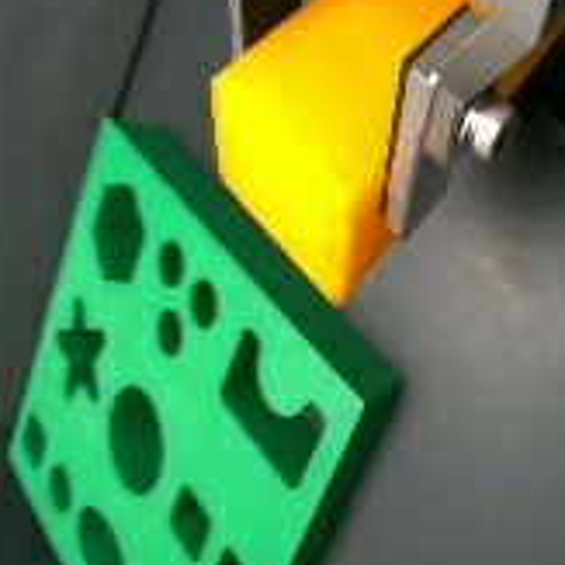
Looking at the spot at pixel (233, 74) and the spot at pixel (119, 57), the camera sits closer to the spot at pixel (233, 74).
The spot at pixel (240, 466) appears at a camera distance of 31 centimeters.
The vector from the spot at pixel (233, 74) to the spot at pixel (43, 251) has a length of 37 centimeters.
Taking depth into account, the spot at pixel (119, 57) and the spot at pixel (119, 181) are 10 centimeters apart.
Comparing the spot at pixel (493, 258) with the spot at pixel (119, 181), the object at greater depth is the spot at pixel (119, 181).
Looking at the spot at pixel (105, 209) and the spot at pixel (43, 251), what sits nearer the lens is the spot at pixel (105, 209).
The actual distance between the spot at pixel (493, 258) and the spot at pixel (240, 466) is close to 16 centimeters.
